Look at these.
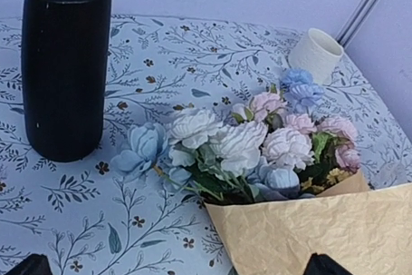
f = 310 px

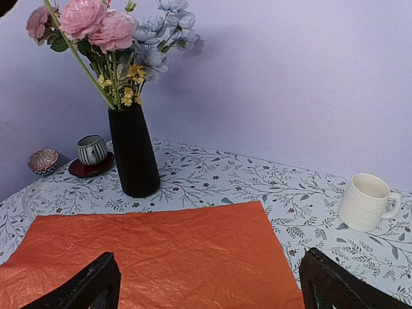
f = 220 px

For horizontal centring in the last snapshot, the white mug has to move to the left.
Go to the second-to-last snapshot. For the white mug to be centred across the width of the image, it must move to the left.
